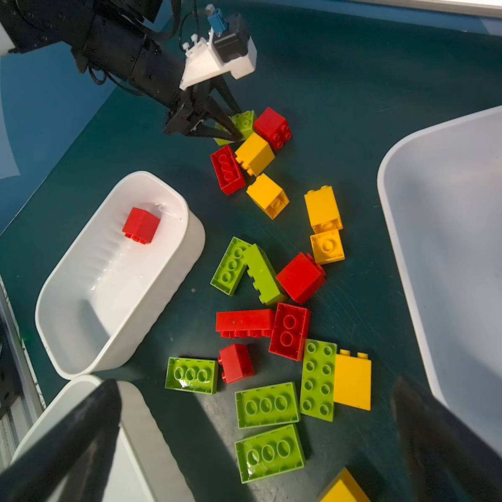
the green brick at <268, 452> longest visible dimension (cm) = 6
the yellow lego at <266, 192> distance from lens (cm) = 35
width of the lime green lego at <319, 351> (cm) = 3
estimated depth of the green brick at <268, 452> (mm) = 270
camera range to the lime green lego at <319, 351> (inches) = 11
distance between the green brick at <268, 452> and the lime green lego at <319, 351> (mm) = 102
